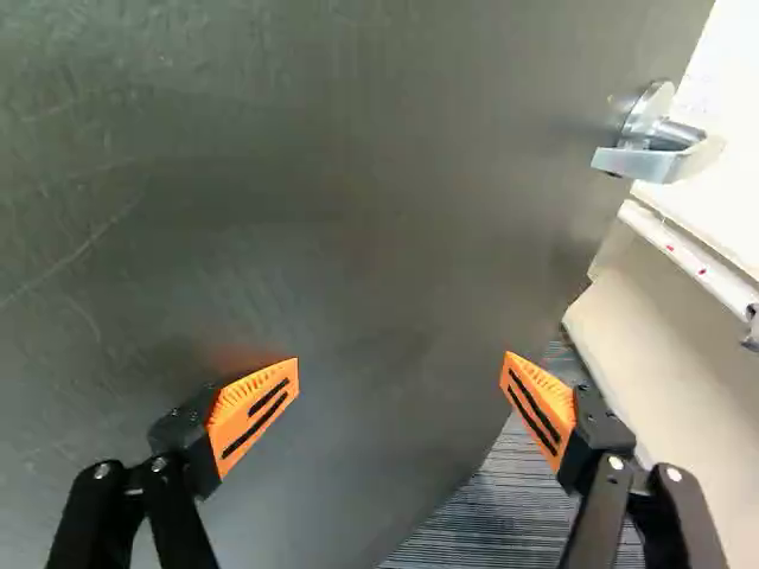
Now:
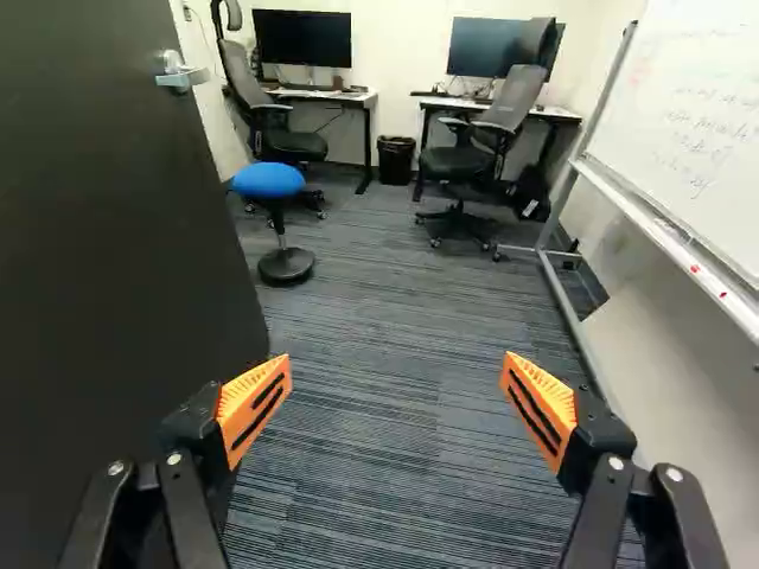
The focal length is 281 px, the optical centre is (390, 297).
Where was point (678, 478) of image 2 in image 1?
on the gripper
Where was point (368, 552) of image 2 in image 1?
out of view
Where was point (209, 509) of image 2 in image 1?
on the gripper
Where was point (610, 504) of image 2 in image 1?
on the gripper
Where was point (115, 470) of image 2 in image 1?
on the gripper
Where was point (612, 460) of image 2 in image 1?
on the gripper
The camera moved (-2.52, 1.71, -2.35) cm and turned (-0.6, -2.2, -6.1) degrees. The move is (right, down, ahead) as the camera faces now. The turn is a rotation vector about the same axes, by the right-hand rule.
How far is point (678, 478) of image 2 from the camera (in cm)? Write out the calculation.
Same point in image 1: it moves with the camera, so can't triangulate
Depth: about 9.4 cm
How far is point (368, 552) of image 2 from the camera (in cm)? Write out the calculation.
Same point in image 1: out of view, so can't triangulate
Depth: about 76.1 cm
